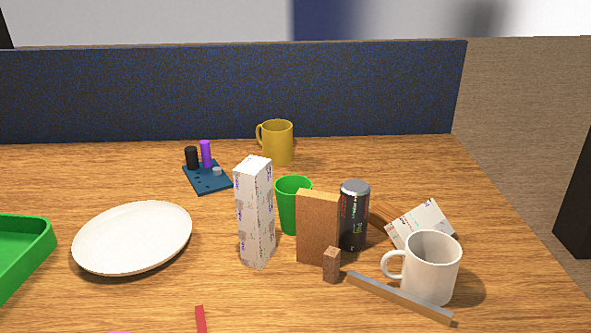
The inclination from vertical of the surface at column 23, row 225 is 0°.
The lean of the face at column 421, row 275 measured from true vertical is 0°.
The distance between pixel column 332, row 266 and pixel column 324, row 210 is 9.5 cm.
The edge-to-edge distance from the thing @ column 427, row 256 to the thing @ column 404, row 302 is 0.6 cm.
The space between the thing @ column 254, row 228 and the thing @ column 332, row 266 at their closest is 10.7 cm.
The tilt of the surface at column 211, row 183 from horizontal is 1°.
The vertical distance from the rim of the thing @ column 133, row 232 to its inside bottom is 2.5 cm.
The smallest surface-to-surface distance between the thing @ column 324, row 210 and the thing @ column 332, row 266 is 0.7 cm.
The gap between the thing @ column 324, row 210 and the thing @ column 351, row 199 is 2.9 cm.
